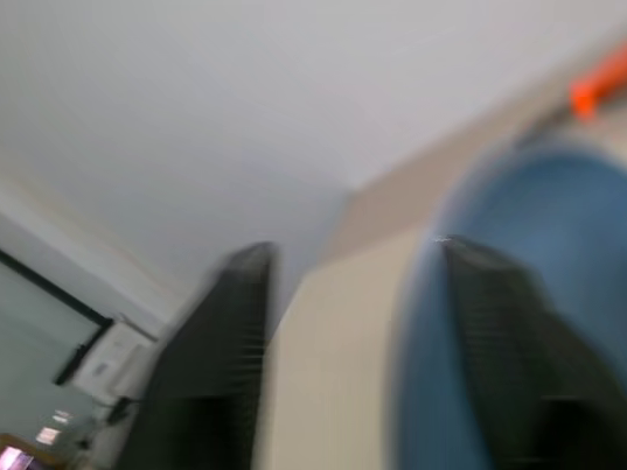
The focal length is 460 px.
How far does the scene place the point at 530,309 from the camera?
7.0cm

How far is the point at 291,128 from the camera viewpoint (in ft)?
2.656

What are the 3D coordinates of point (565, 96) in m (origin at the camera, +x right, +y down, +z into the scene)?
(0.278, -0.153, 0.503)

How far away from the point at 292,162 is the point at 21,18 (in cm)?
55.5

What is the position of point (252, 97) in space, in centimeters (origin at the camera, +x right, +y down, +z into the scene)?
(-10.5, -23.8, 78.9)

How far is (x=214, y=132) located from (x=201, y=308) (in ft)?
2.729

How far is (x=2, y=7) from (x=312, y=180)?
64.0 cm

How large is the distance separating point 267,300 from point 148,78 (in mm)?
848

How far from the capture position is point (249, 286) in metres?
0.078

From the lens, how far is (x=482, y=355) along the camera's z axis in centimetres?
7.0

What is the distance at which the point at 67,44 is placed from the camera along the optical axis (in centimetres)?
82.3

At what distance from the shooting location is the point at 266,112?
80.1 centimetres

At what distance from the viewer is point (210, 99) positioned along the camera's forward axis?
0.814 m

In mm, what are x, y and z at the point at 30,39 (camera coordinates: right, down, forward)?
(-526, -365, 838)

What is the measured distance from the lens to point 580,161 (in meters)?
0.168

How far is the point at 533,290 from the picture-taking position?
2.98 inches
